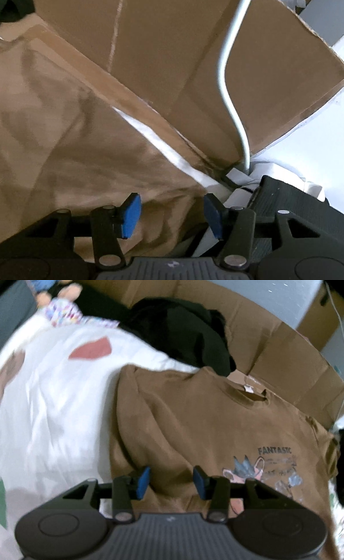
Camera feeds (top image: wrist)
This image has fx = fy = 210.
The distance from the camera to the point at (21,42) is 26 centimeters.
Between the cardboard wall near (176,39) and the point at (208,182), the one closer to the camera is the cardboard wall near (176,39).
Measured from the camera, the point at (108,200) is 21 centimeters away.
